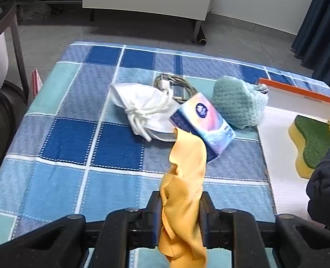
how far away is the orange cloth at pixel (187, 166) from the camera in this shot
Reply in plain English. It's 5.9 inches away.
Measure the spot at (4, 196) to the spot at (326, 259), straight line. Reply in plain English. I'd say 11.3 inches.
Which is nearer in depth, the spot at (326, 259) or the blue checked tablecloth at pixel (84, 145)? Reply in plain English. The spot at (326, 259).
